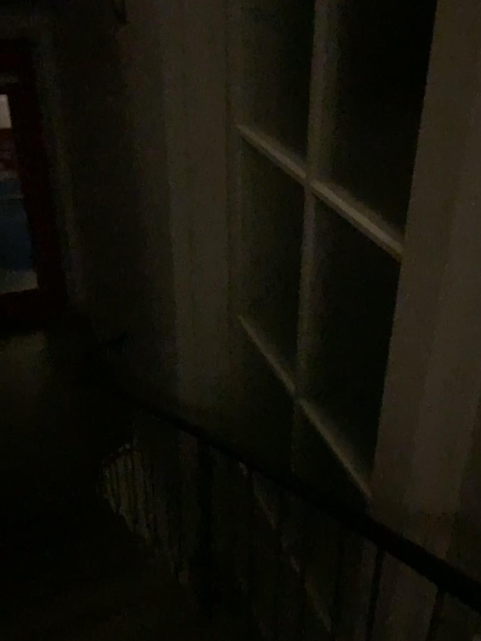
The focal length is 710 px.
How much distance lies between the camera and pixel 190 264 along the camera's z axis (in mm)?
3144

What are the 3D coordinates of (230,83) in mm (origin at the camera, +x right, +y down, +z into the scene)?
(-38, -911, 2724)

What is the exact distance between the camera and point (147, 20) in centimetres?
262

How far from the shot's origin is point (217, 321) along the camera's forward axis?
3293 mm

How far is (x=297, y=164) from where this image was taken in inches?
94.6

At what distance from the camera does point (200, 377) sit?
3.51 meters

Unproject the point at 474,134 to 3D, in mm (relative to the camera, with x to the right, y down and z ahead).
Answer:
(410, -327, 1228)

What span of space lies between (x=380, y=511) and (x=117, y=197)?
115 inches

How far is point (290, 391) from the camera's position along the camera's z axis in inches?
108

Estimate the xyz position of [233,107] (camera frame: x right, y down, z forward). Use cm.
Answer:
(-3, -84, 277)

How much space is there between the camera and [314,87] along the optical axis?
6.79 ft

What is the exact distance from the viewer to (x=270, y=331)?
3179 mm

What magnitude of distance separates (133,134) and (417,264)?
2.35 metres

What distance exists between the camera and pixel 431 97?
1290mm

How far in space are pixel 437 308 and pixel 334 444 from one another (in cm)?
104

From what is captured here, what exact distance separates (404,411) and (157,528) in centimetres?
201
